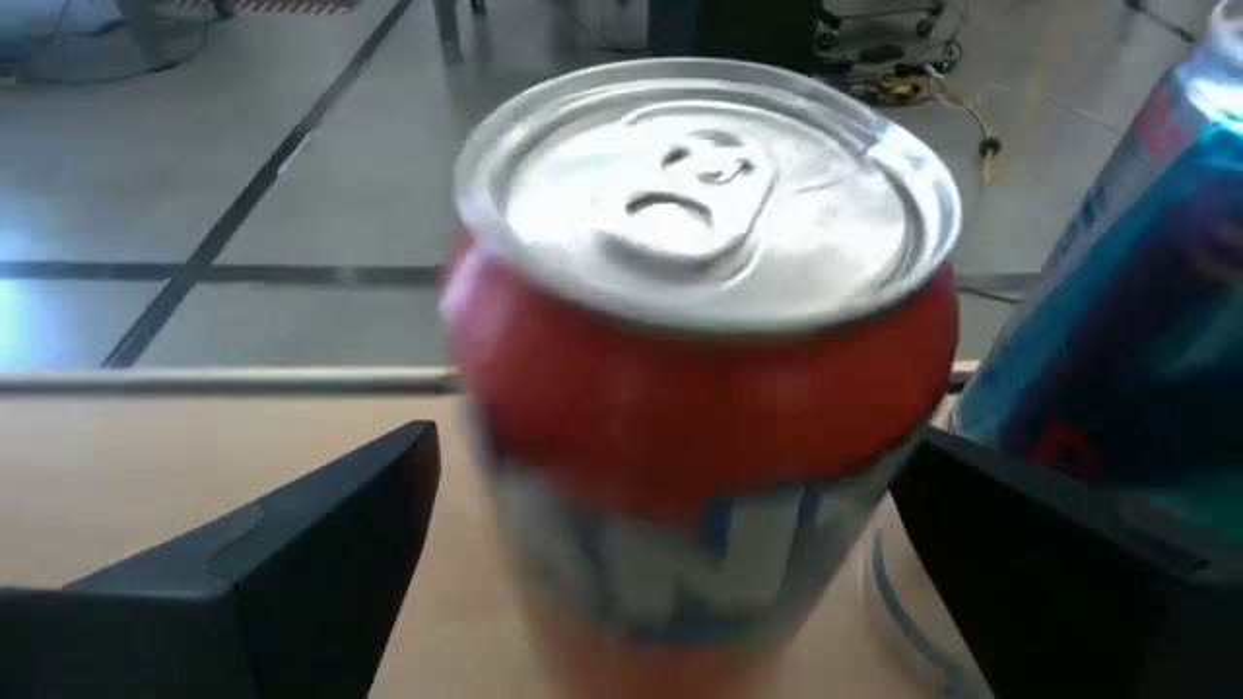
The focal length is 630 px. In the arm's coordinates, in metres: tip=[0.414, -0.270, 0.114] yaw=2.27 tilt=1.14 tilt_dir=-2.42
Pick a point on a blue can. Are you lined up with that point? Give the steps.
Blue can: at (1139, 292)
Going straight down, the gripper lands at: (679, 456)
Offset right in the picture ~ 0.057 m
Offset up in the picture ~ -0.004 m
Picture right, in the arm's axes = (cos(yaw), sin(yaw)) = (cos(2.27), sin(2.27)) = (-0.644, 0.765)
Picture up, in the arm's axes = (-sin(yaw), cos(yaw)) = (-0.765, -0.644)
Move = offset right * picture right + offset up * picture up = 0.057 * (-0.644, 0.765) + (-0.004) * (-0.765, -0.644) = (-0.034, 0.046) m
Goal = tip + move = (0.414, -0.270) + (-0.034, 0.046) = (0.380, -0.224) m
Length of the move = sqrt((-0.034)**2 + 0.046**2) = 0.057 m
Lined up (within 0.02 m)? 0.057 >= 0.02, so no
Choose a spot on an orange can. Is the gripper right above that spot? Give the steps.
Orange can: at (709, 369)
Going straight down, the gripper lands at: (679, 456)
Offset right in the picture ~ 0.001 m
Offset up in the picture ~ -0.024 m, ignoring height (the point only appears above the landing spot because of the viewpoint)
Picture right, in the arm's axes = (cos(yaw), sin(yaw)) = (cos(2.27), sin(2.27)) = (-0.644, 0.765)
Picture up, in the arm's axes = (-sin(yaw), cos(yaw)) = (-0.765, -0.644)
Move = offset right * picture right + offset up * picture up = 0.001 * (-0.644, 0.765) + (-0.024) * (-0.765, -0.644) = (0.018, 0.016) m
Goal = tip + move = (0.414, -0.270) + (0.018, 0.016) = (0.432, -0.254) m
Length of the move = sqrt(0.018**2 + 0.016**2) = 0.024 m
Lined up (within 0.02 m)? 0.024 >= 0.02, so no
